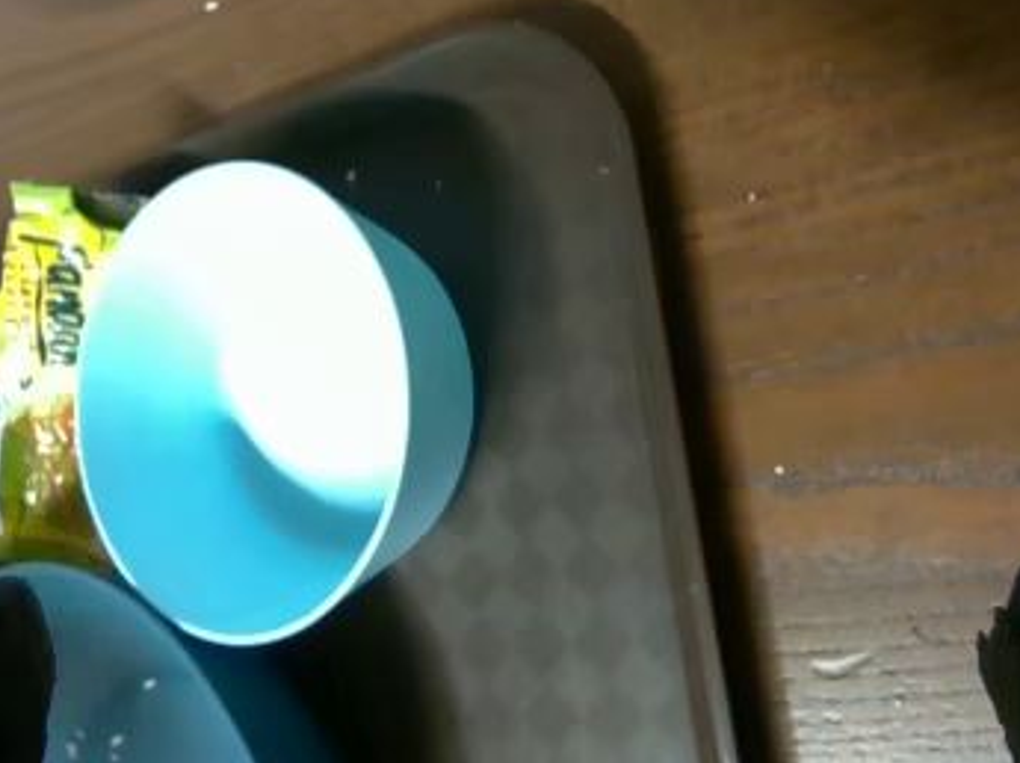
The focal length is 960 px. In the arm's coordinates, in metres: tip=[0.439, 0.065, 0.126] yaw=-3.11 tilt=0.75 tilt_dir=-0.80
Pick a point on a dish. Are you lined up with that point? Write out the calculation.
Dish: pixel (279, 418)
Where the gripper would land if lowered straight down: (838, 518)
Error right in the image ≈ -0.161 m
Error up in the image ≈ 0.020 m
Image right, in the arm's axes = (cos(yaw), sin(yaw)) = (cos(-3.11), sin(-3.11)) = (-1.000, -0.032)
Image up, in the arm's axes = (-sin(yaw), cos(yaw)) = (0.032, -1.000)
Move = error right · image right + error up · image up = -0.161 · (-1.000, -0.032) + 0.020 · (0.032, -1.000) = (0.162, -0.015) m
Target = tip + move = (0.439, 0.065) + (0.162, -0.015) = (0.601, 0.050) m
Distance to move = √(0.162² + (-0.015)²) = 0.163 m
Lined up (within 0.02 m)? 0.163 ≥ 0.02, so no
